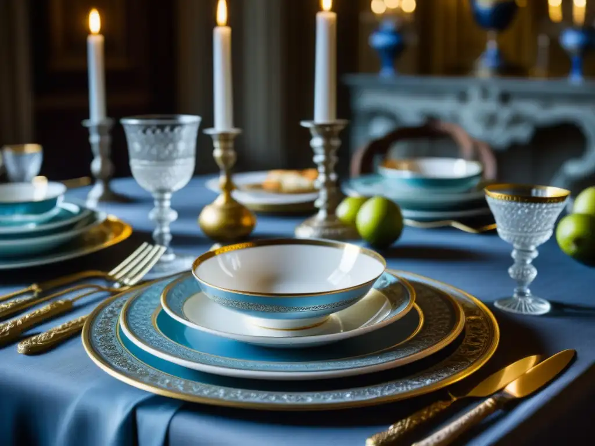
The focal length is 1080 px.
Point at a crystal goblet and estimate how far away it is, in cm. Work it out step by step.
Position in the image: (163, 172)
Edges: (159, 115), (169, 274)
Size in the image = √((169 - 159)² + (274 - 115)²) = 159 px
Physical size ≈ 16.6 cm
Distance from the camera = focal length · physical size / size in the image = 1080 · 16.6 / 159 = 112.8 cm
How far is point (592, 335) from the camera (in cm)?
91.1
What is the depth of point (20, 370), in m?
0.828
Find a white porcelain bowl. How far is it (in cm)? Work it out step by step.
Position in the image: (289, 279)
Edges: (199, 281), (379, 276)
Size in the image = √((379 - 199)² + (281 - 276)²) = 180 px
Physical size ≈ 15.9 cm
Distance from the camera = focal length · physical size / size in the image = 1080 · 15.9 / 180 = 95.4 cm
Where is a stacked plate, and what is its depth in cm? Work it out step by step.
Position in the image: (291, 331)
Edges: (82, 334), (496, 328)
Size in the image = √((496 - 82)² + (334 - 328)²) = 414 px
Physical size ≈ 32.4 cm
Distance from the camera = focal length · physical size / size in the image = 1080 · 32.4 / 414 = 84.5 cm
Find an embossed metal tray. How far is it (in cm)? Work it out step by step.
Position in the image: (293, 393)
Edges: (103, 369), (490, 357)
Size in the image = √((490 - 103)² + (369 - 357)²) = 387 px
Physical size ≈ 28.4 cm
Distance from the camera = focal length · physical size / size in the image = 1080 · 28.4 / 387 = 79.3 cm
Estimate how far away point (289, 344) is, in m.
0.814
